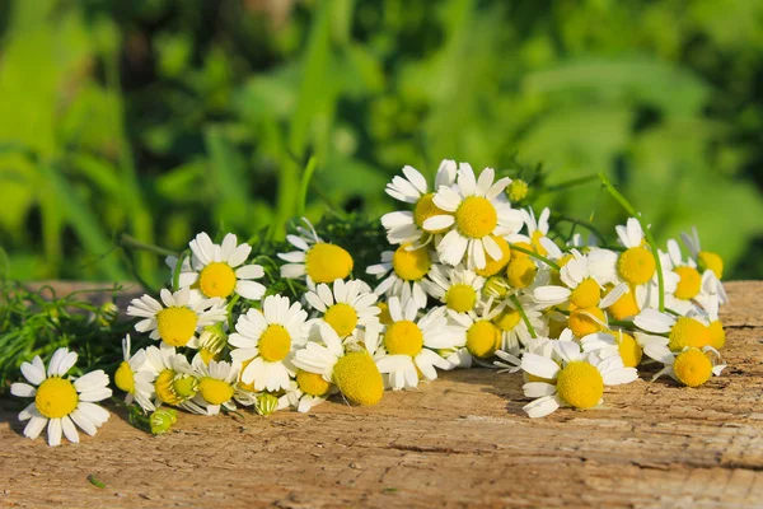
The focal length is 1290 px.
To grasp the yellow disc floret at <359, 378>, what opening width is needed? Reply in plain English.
Best guess: 9 mm.

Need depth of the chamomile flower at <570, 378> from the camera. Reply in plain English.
The camera is 260 mm from the chamomile flower at <570, 378>.

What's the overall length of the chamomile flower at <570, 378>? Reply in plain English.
Estimated 23 mm.

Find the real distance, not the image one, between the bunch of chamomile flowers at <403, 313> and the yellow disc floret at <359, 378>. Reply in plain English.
My estimate is 19 mm.

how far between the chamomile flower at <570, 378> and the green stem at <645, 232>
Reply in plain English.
The distance is about 38 mm.

